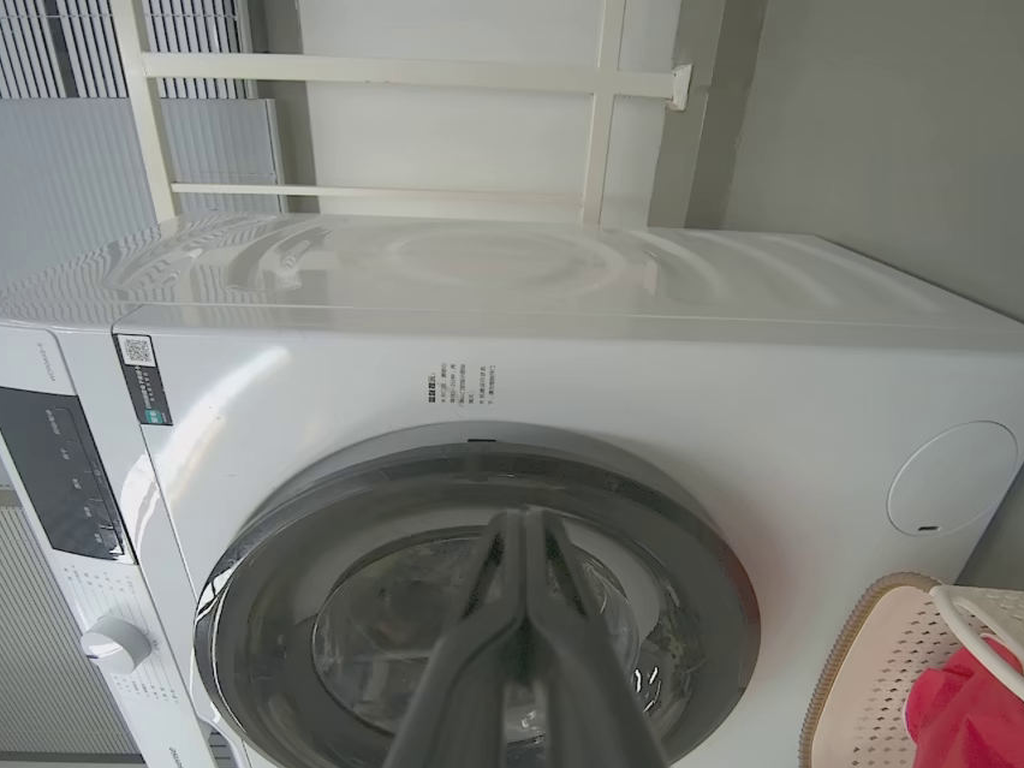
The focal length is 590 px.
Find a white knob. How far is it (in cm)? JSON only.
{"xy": [114, 644], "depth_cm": 47.4}
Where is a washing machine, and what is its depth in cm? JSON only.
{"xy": [285, 388], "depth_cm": 38.2}
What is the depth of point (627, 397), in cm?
38.7
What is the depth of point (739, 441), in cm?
40.6
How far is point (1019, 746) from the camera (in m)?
0.315
